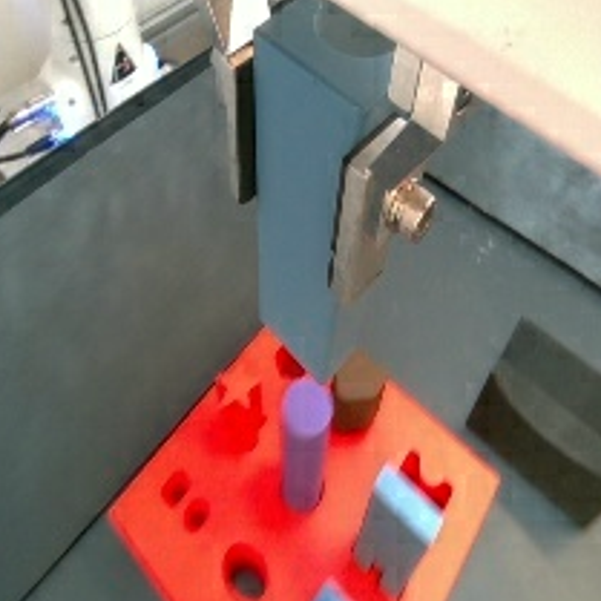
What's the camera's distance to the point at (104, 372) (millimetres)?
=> It's roughly 400 millimetres from the lens.
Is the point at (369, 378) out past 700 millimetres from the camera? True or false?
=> false
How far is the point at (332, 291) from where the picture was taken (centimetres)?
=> Its depth is about 15.8 centimetres.
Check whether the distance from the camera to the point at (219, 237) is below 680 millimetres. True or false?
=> true
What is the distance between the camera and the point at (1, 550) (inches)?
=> Close to 13.7 inches.
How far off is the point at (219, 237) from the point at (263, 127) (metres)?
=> approx 0.331 metres
